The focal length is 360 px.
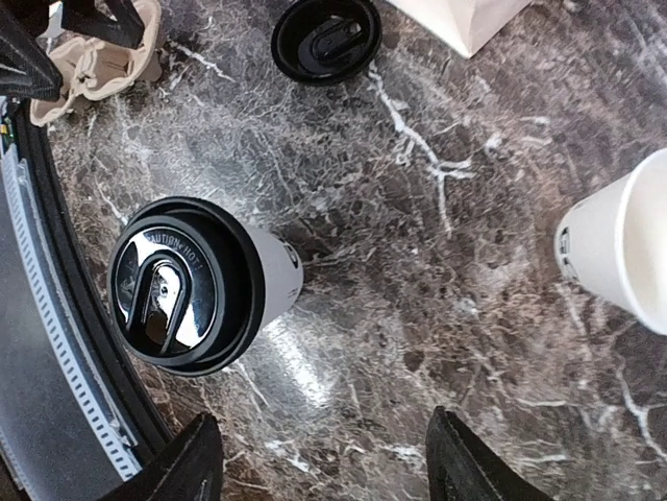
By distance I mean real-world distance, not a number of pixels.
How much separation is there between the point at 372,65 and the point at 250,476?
14.53 inches

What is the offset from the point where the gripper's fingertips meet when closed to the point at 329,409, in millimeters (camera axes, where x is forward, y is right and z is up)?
(168, 4, -72)

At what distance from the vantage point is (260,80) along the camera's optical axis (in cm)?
27.7

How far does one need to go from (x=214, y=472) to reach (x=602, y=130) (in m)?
0.32

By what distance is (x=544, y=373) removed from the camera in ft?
0.72

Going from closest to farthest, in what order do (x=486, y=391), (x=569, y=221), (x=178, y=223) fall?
(x=178, y=223) → (x=569, y=221) → (x=486, y=391)

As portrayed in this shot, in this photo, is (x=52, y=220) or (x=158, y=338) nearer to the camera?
(x=158, y=338)

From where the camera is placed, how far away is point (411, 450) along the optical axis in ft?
0.81

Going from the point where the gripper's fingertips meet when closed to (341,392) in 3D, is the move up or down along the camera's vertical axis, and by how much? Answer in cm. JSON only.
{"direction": "down", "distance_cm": 5.7}

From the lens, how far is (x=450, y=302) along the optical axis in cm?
24.0

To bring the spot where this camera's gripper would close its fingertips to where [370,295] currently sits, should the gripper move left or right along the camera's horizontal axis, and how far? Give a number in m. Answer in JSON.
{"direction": "right", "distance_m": 0.033}

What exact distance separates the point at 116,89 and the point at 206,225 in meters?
0.23

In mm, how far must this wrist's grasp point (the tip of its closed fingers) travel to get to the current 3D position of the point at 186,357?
82

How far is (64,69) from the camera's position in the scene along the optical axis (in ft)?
1.06

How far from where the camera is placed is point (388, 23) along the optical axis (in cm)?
25.0

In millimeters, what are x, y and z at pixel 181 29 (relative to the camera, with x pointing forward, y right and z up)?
(300, -146, 228)

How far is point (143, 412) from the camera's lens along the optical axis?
1.014ft

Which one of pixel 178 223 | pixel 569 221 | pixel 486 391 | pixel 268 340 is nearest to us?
pixel 178 223

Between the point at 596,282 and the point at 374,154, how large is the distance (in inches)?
6.79

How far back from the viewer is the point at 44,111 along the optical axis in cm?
31.5

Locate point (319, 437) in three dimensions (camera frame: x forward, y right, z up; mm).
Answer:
(264, -3, -151)

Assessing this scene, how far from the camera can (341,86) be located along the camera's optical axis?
0.26 m

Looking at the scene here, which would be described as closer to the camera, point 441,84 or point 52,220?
point 441,84

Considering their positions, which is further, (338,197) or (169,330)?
(338,197)

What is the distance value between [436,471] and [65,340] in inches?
16.79

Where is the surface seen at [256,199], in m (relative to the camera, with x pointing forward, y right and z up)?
(0.276, -0.053, 0.040)

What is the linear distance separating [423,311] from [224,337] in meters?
0.15
